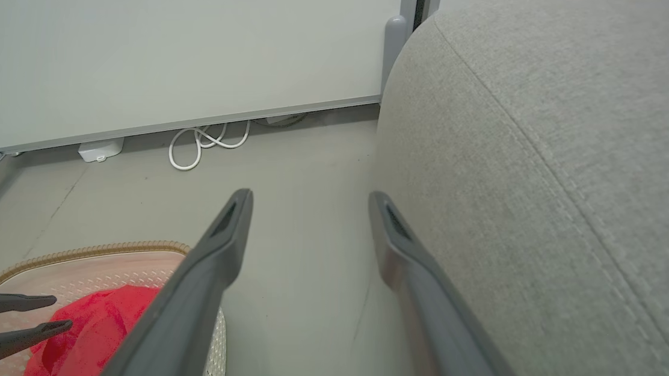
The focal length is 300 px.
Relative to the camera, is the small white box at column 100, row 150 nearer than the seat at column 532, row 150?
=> no
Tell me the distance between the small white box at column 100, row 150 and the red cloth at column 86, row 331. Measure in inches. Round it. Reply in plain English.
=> The small white box at column 100, row 150 and the red cloth at column 86, row 331 sit about 21 inches from each other.
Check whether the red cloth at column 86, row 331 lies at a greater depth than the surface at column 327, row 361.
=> no
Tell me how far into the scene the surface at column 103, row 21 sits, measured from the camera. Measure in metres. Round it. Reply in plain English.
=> The distance from the camera to the surface at column 103, row 21 is 0.47 metres.
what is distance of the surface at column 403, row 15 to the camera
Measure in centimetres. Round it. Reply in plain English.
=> In camera coordinates, the surface at column 403, row 15 has a depth of 55 centimetres.
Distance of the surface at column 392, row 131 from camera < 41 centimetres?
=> yes
